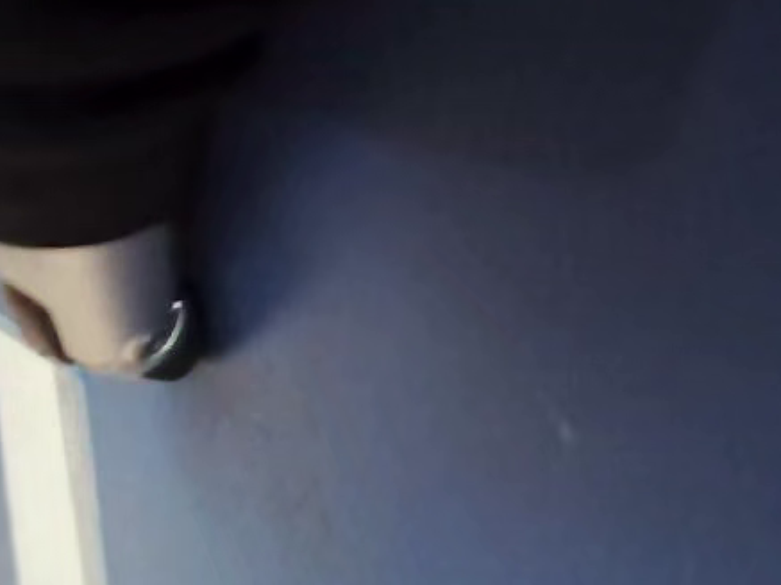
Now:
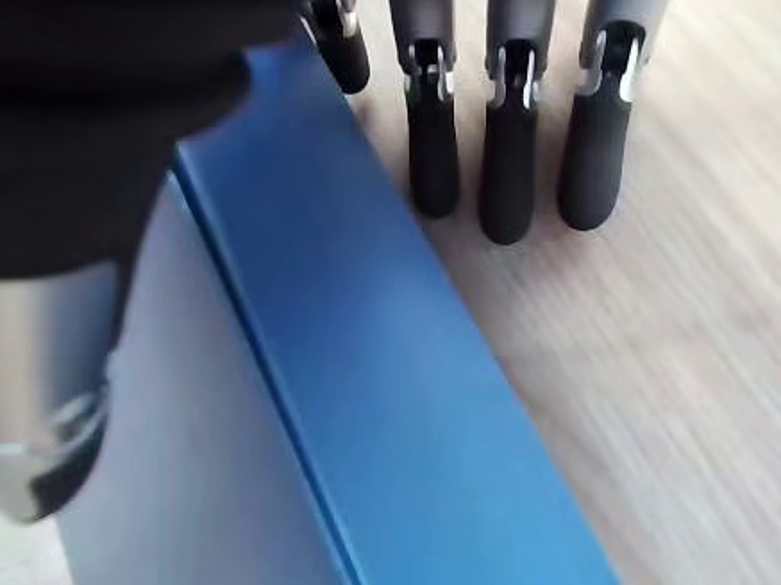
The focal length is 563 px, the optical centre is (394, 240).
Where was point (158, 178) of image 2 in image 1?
on the gripper
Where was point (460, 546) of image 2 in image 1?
out of view
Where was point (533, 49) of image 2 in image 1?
moved
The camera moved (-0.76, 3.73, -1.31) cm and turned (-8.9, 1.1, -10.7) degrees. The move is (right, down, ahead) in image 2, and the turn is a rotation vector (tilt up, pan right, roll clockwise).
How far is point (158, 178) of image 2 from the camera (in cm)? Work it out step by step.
In image 1: it moves with the camera, so can't triangulate
Depth by eye ≈ 6.8 cm
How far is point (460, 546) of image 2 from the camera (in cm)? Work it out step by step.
In image 1: out of view, so can't triangulate
Depth by eye ≈ 10.0 cm
